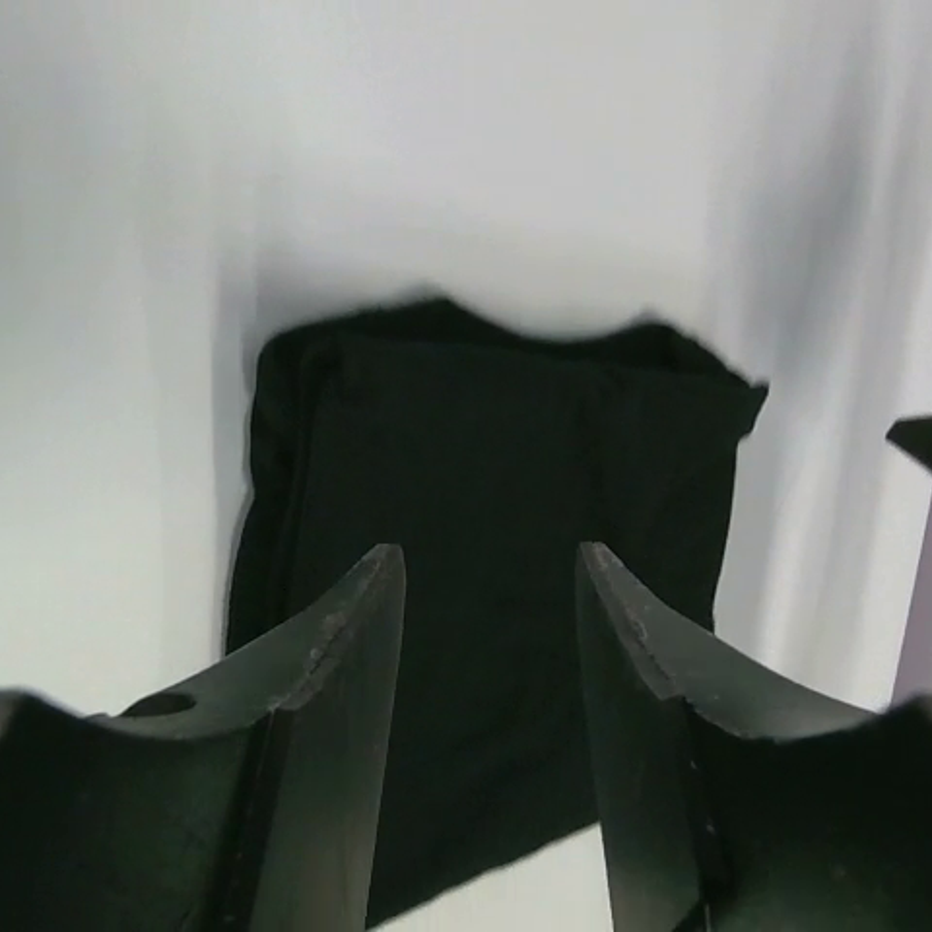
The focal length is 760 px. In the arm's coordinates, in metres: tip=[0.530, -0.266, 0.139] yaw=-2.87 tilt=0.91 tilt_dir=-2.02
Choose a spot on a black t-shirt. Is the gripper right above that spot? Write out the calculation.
Black t-shirt: pixel (490, 447)
Going straight down, the gripper lands at: (240, 451)
Offset right in the picture ≈ 0.096 m
Offset up in the picture ≈ -0.012 m
Picture right, in the arm's axes = (cos(yaw), sin(yaw)) = (cos(-2.87), sin(-2.87)) = (-0.963, -0.268)
Picture up, in the arm's axes = (-sin(yaw), cos(yaw)) = (0.268, -0.963)
Move = offset right × picture right + offset up × picture up = 0.096 × (-0.963, -0.268) + (-0.012) × (0.268, -0.963) = (-0.096, -0.014) m
Goal = tip + move = (0.530, -0.266) + (-0.096, -0.014) = (0.434, -0.280) m
Length of the move = √((-0.096)² + (-0.014)²) = 0.097 m
Lined up (within 0.02 m)? 0.097 ≥ 0.02, so no
